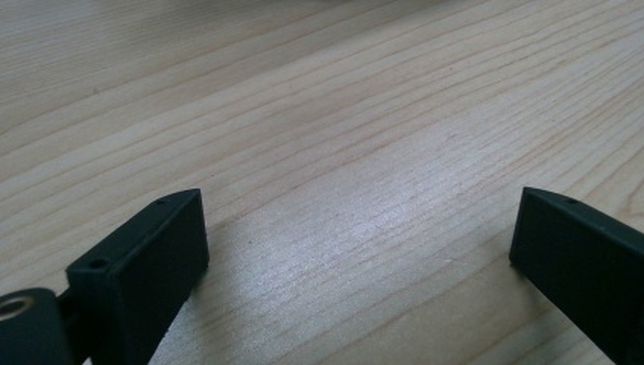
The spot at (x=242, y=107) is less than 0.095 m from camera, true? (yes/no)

No

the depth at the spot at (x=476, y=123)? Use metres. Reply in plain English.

It's about 0.159 m away.

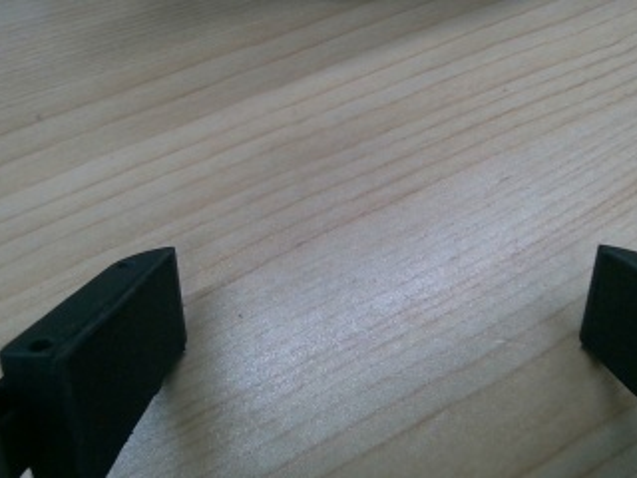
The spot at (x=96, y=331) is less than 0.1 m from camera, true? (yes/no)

Yes

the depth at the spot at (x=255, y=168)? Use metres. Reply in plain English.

It's about 0.162 m away.

